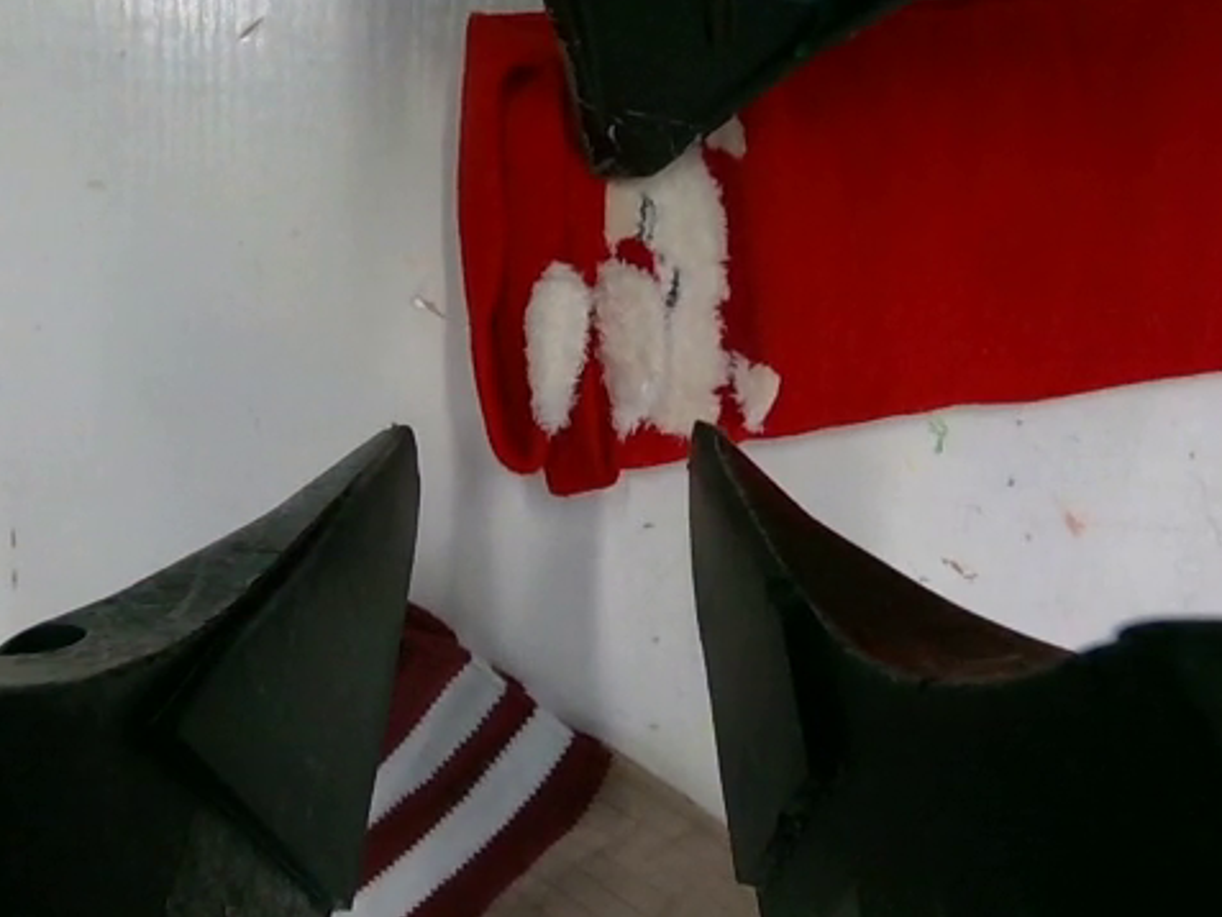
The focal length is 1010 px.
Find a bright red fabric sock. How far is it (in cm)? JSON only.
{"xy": [1061, 190], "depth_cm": 19.8}
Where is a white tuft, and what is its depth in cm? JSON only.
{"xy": [559, 300], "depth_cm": 19.1}
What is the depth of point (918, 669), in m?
0.064
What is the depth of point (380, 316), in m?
0.190
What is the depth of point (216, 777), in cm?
7.1
